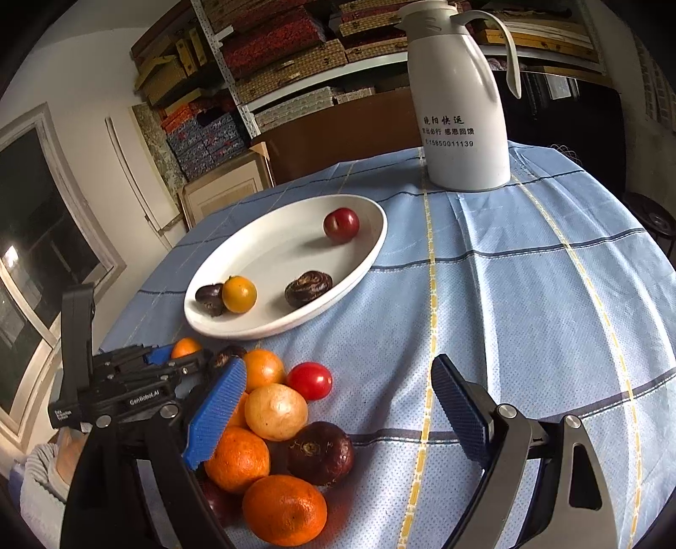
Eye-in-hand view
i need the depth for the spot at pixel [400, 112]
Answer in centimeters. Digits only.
90.1
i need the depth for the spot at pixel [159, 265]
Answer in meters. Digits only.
0.536
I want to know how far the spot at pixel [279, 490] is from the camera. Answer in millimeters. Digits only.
99
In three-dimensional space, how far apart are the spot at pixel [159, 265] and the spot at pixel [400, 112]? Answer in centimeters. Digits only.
105.2
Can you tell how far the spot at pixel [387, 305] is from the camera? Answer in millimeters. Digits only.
221
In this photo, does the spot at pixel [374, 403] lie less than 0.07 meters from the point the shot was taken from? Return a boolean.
False
